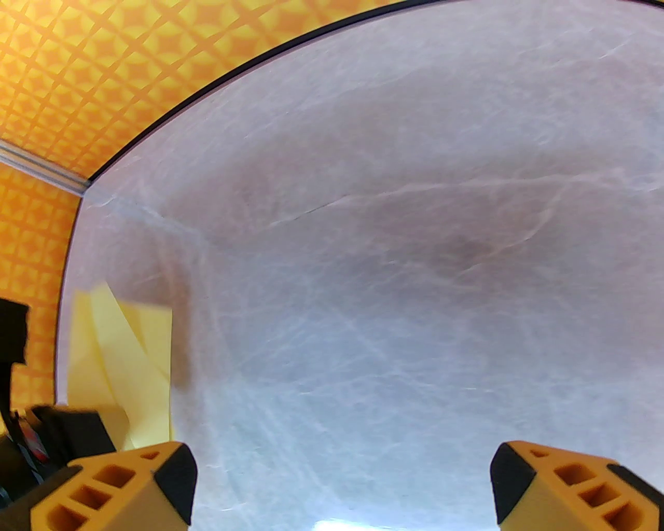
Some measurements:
Given 7 centimeters, is the surface at x=589, y=229 nearer the camera than that? Answer yes or no.
Answer:
no
Can you tell me which is farther away, the surface at x=211, y=242 or the surface at x=404, y=241?
Answer:
It's the surface at x=211, y=242.
Depth check: which is nearer the camera, the surface at x=541, y=385 or the surface at x=222, y=124?
Answer:
The surface at x=541, y=385.
For this image, determine the depth of the surface at x=219, y=26. Use cm.
Answer:
Looks like 32.5 centimeters.
From this vantage point, how far off is the surface at x=356, y=21? Use cm.
Answer:
Looks like 31.0 centimeters.
